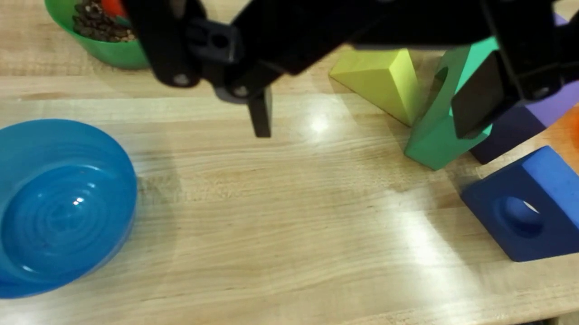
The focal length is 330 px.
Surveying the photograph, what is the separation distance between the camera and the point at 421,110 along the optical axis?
0.420m

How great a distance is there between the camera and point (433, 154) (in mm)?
371

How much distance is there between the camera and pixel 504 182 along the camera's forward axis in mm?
324

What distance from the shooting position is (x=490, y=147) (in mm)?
383

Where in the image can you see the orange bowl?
(577, 131)

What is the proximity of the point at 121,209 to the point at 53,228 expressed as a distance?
0.057 m

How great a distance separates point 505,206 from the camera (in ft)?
1.149

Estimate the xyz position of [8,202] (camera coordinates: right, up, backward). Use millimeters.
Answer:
(-250, -34, -294)

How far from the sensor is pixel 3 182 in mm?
291

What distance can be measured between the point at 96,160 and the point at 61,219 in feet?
0.196

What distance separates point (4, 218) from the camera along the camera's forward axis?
0.947 ft

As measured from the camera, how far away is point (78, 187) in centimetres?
31.2

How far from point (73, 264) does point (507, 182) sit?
1.326 feet

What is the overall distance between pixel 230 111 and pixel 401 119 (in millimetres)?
208

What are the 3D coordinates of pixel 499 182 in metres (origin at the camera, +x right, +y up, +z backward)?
(0.206, -0.018, -0.330)
